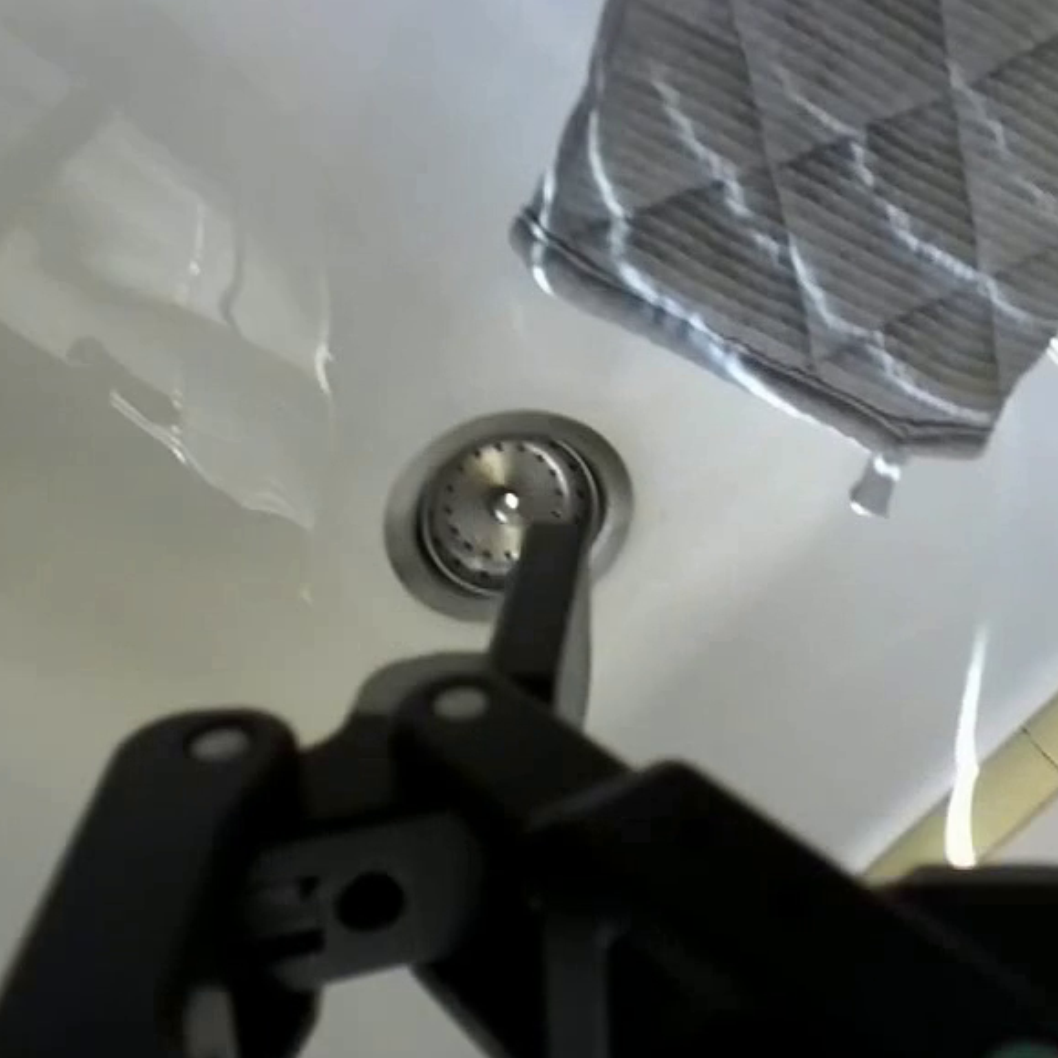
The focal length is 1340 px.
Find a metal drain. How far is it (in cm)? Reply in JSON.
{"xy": [521, 470], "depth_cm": 59.7}
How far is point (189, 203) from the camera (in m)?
0.496
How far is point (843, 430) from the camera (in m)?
0.336
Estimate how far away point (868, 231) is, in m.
0.312
